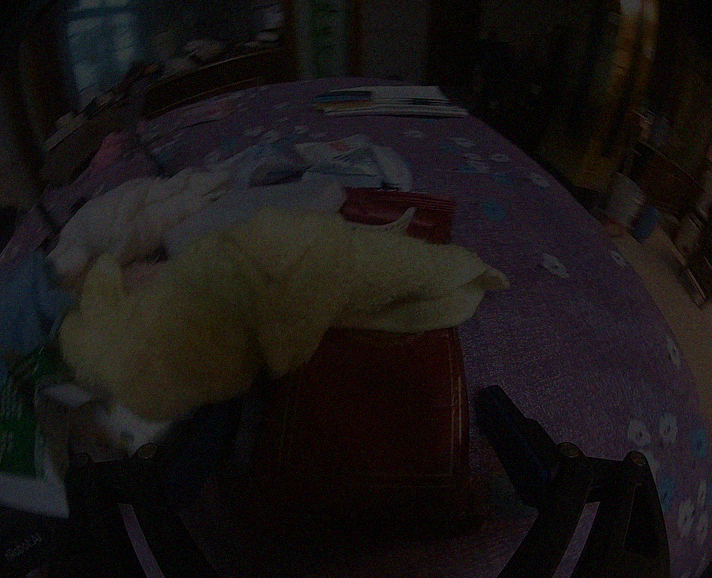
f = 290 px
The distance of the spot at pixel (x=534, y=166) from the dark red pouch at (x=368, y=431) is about 24.6 centimeters.
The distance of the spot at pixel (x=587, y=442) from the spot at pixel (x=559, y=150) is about 216.3 centimeters.
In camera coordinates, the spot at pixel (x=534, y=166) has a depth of 19.8 centimeters.
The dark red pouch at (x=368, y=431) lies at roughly 6.5 centimeters from the camera.
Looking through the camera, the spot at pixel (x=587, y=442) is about 6.8 centimeters away.
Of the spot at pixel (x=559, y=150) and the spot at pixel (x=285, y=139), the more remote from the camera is the spot at pixel (x=559, y=150).
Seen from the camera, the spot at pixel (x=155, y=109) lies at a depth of 74.8 centimeters.
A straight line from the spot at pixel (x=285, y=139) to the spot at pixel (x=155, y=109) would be 106.4 centimeters long.
